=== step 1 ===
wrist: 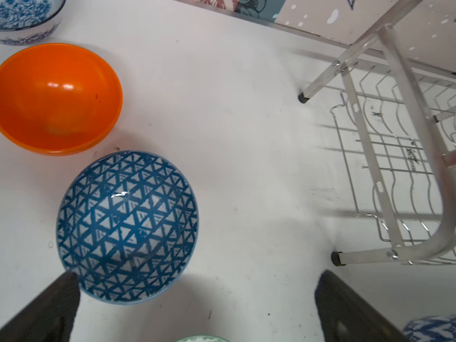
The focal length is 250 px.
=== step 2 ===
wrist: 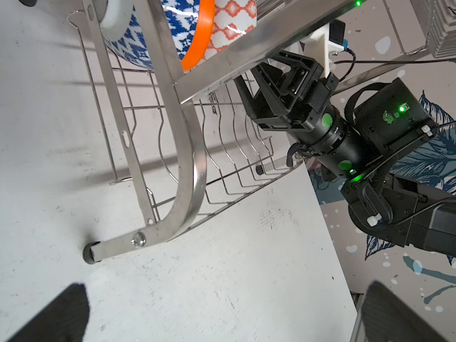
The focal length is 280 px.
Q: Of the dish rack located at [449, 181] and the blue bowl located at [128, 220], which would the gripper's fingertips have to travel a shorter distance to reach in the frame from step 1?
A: The blue bowl.
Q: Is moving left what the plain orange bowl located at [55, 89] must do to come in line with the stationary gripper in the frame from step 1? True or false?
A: False.
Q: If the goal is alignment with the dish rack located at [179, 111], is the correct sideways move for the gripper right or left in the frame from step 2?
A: Left.
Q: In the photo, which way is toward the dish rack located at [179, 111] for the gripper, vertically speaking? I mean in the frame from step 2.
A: Up.
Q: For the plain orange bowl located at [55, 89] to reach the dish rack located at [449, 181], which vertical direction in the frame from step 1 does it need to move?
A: Down.
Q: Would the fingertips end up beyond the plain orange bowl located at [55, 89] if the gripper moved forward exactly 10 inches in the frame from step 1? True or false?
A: True.
